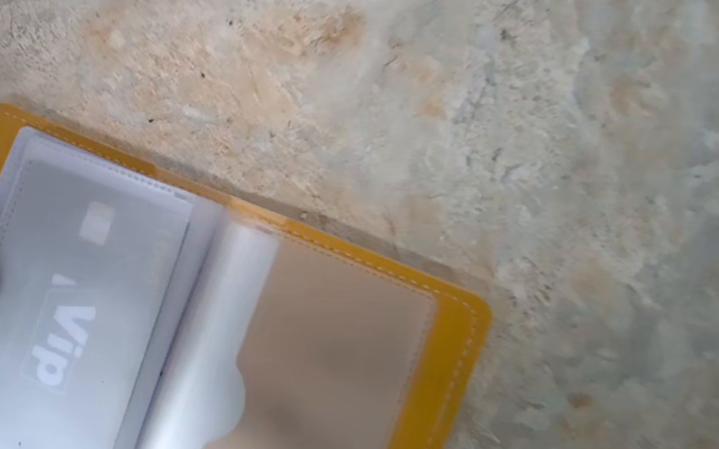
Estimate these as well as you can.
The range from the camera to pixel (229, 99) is 6.7in.
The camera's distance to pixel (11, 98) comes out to 6.3in.
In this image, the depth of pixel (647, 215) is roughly 7.3in.
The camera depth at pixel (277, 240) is 6.3in.
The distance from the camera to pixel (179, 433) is 6.0in.
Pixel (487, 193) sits 7.0in from the camera.
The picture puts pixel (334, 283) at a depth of 6.4in.
